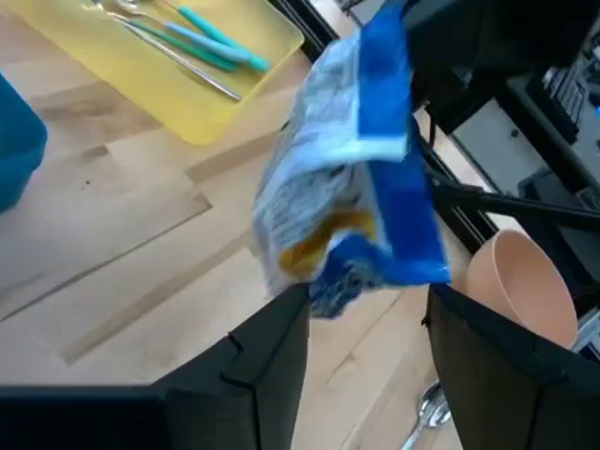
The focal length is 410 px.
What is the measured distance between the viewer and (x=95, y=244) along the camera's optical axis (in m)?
0.296

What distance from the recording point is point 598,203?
2.711 feet

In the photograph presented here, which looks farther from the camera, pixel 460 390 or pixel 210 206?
pixel 210 206

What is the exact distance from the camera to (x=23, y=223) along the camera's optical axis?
0.279 m

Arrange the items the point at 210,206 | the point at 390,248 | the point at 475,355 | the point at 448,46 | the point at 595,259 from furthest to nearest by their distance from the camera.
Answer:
the point at 595,259 → the point at 210,206 → the point at 448,46 → the point at 390,248 → the point at 475,355

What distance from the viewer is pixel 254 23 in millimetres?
487

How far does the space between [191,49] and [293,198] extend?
1.240ft

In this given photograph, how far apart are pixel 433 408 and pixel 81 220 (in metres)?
0.337

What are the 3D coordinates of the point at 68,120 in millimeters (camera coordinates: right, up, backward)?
(-180, 82, -331)

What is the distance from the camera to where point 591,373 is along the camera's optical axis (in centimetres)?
5.7

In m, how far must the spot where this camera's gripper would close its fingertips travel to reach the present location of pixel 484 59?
0.096

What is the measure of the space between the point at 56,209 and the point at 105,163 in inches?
2.14

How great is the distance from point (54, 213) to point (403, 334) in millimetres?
318

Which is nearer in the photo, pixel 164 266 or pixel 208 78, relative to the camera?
pixel 164 266

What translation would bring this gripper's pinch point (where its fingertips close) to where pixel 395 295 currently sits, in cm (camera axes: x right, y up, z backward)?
(8.3, -5.5, -31.6)

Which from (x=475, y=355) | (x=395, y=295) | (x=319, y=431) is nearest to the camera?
(x=475, y=355)

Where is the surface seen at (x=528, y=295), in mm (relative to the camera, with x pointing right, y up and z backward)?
(288, -89, -485)

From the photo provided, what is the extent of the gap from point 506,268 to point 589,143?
651 mm

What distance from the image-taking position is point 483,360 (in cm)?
7.2

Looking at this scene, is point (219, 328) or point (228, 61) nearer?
point (219, 328)

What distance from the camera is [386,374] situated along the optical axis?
36.7cm

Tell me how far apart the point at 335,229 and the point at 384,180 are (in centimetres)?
2.1

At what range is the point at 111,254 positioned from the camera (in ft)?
0.977

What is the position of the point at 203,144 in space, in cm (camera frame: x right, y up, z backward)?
(-9.0, 7.6, -39.1)

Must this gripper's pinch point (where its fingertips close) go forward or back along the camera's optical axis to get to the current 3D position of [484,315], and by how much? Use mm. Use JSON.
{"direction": "back", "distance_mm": 27}

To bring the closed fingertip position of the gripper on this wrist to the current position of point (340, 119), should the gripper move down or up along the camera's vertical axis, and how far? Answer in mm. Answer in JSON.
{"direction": "up", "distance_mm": 50}

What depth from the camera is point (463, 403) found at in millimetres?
82
